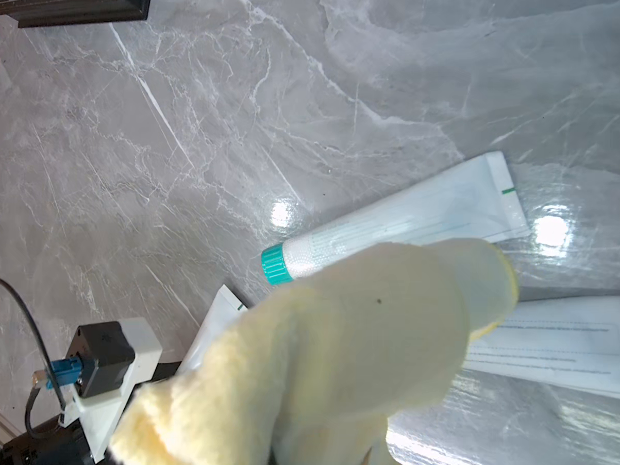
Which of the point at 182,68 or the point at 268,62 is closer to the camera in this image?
the point at 268,62

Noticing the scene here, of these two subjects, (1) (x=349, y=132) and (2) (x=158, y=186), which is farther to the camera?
(2) (x=158, y=186)

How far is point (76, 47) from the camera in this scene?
423mm

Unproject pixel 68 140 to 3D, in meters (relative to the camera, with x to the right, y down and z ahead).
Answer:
(-0.324, -0.116, 0.422)

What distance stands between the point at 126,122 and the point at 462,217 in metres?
0.350

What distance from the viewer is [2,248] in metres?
0.494

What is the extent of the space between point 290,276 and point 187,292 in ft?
0.420

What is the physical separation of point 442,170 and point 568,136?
6.1 centimetres

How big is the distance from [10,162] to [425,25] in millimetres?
608

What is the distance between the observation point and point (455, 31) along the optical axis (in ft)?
0.803

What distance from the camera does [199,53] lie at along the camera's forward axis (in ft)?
1.086

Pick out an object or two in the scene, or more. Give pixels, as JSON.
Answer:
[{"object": "cloth", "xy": [323, 336]}]

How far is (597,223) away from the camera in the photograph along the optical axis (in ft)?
0.695

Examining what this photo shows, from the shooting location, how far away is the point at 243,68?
1.015 ft

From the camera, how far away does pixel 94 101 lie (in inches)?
15.80

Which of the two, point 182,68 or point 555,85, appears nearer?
point 555,85

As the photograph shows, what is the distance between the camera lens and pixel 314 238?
10.15 inches

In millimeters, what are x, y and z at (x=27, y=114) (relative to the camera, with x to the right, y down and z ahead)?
(-432, -170, 472)
